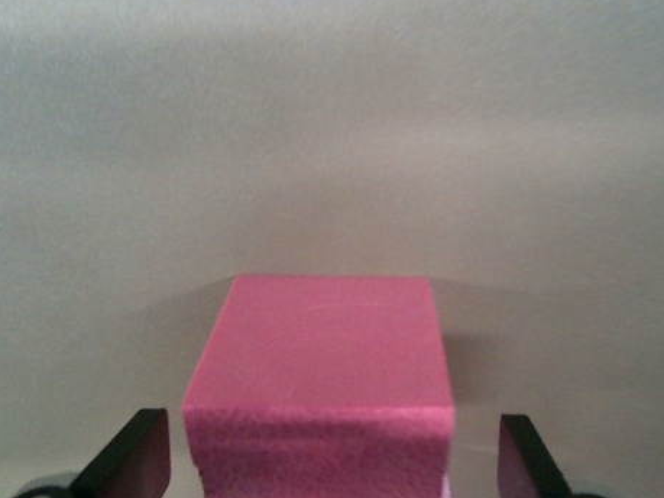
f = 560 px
how should the end effector move to reach the pinkish-red block, relative to itself
[cm] Roughly is fine. Left by 0 centimeters, up by 3 centimeters and back by 4 centimeters
